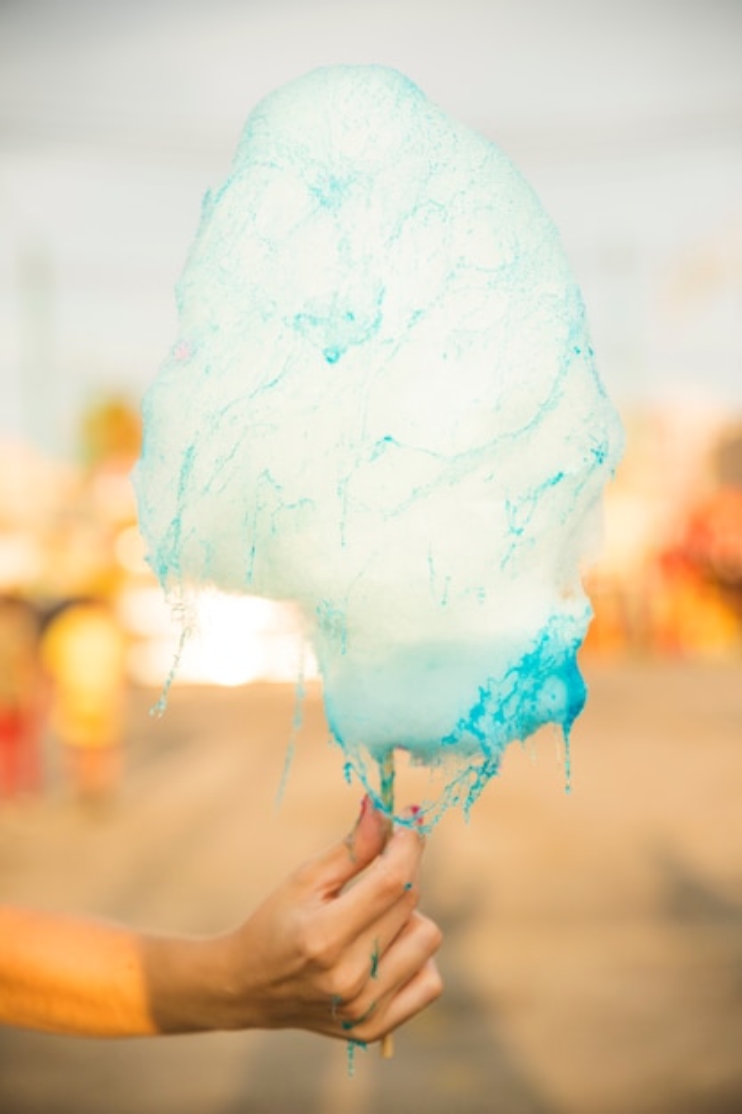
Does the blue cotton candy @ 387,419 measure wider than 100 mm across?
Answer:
yep
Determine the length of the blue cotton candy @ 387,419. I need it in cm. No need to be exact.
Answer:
about 37 cm
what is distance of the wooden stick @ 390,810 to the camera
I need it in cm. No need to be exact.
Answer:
about 89 cm
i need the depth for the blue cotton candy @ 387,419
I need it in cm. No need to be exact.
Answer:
about 91 cm
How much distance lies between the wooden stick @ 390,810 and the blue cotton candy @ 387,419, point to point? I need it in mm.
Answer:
about 193 mm
